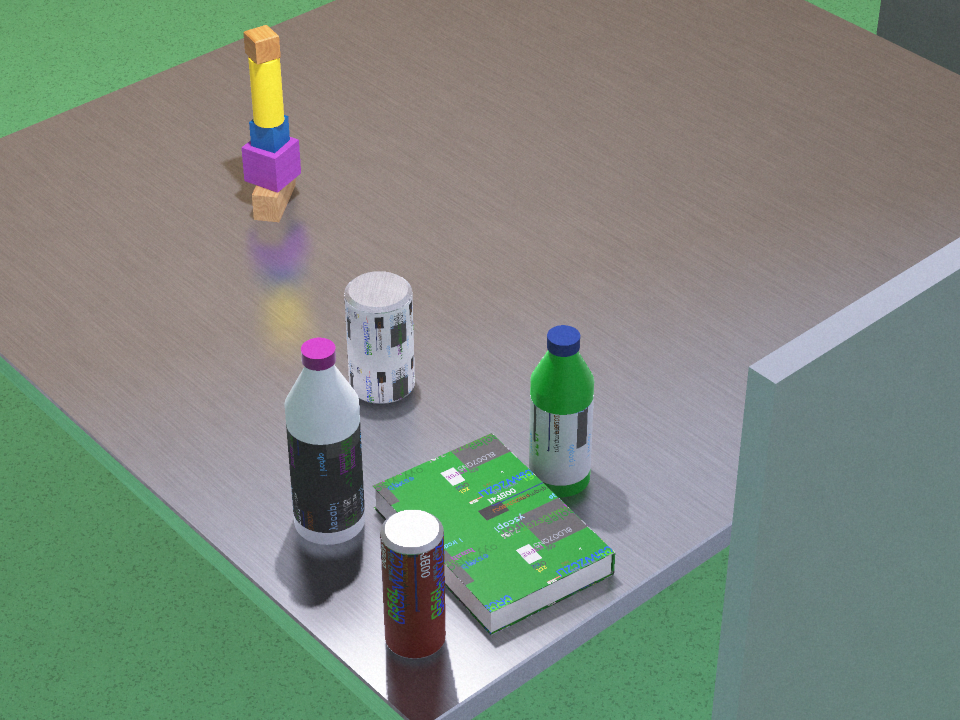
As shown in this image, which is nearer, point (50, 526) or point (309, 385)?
point (309, 385)

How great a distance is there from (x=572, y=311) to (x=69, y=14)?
2.040 meters

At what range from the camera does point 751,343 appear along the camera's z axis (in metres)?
2.073

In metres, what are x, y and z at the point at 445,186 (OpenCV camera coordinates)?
(-0.040, -0.199, 2.299)

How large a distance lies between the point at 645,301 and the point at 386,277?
318 millimetres

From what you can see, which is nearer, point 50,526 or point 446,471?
point 446,471

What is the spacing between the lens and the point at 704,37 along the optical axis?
2.563 m

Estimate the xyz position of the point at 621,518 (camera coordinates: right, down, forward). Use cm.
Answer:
(13.2, 14.8, 186.9)

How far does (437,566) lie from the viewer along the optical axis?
1.671 meters

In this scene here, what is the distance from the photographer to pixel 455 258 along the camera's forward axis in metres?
2.190

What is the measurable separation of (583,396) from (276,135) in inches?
22.35

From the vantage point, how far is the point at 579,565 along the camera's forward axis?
1780 millimetres

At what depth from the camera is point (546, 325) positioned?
6.880 feet

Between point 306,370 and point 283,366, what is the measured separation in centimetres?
30.3

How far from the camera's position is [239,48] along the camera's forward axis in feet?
8.345

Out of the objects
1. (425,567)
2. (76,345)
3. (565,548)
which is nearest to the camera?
(425,567)

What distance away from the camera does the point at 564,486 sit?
6.177 feet
